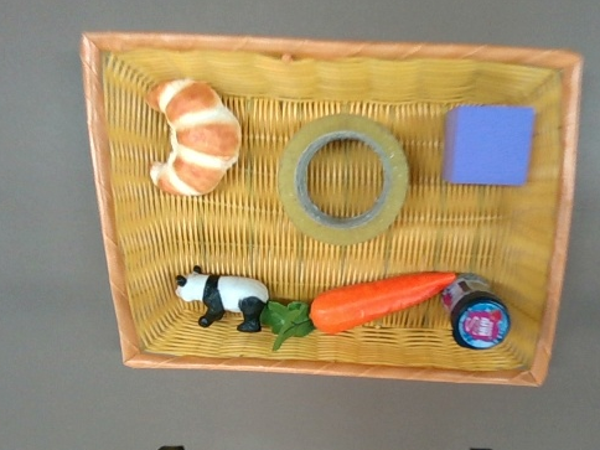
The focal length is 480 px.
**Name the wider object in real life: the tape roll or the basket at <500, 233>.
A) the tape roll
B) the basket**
B

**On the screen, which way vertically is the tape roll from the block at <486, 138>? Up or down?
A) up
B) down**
B

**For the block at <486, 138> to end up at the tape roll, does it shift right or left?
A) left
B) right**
A

